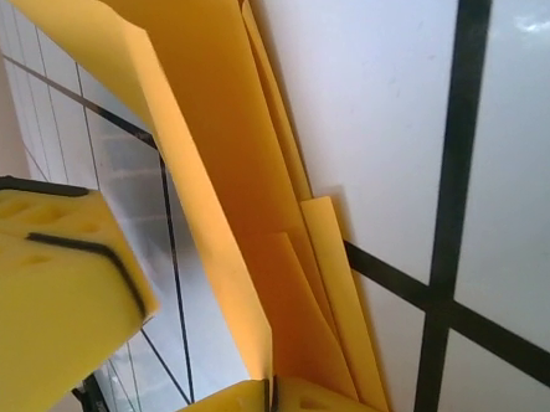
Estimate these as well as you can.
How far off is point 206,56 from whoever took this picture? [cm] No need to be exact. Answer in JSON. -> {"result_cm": 9}
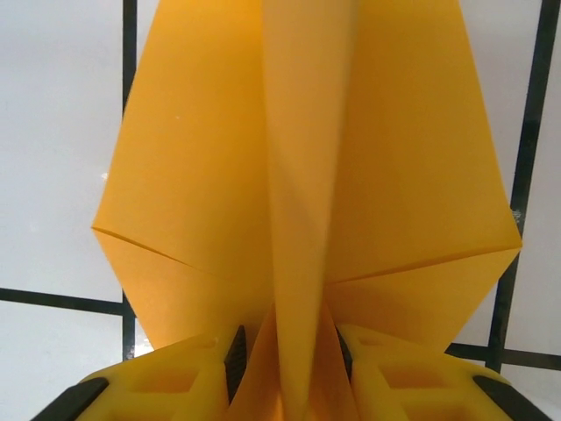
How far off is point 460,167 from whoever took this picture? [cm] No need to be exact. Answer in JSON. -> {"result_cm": 8}
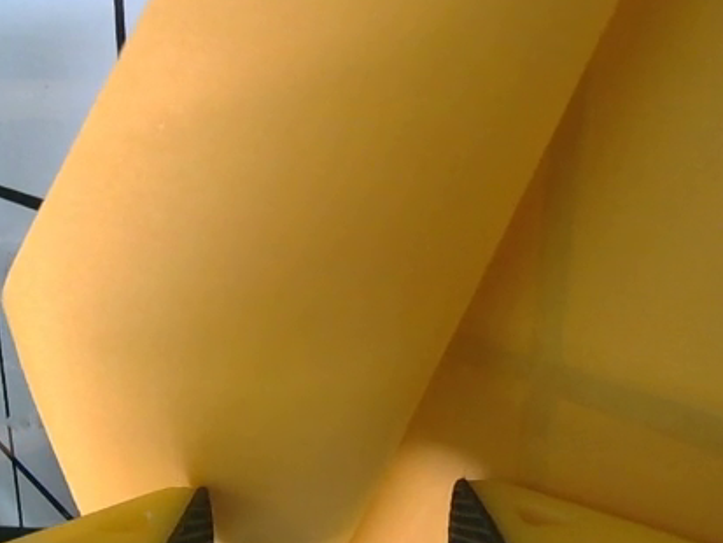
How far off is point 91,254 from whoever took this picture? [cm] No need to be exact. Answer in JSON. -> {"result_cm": 10}
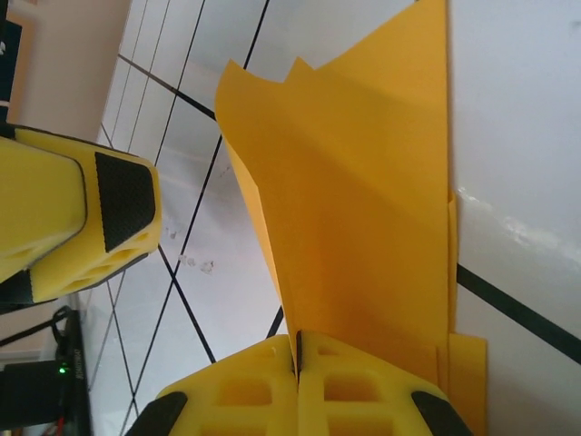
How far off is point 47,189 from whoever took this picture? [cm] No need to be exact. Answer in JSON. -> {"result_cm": 7}
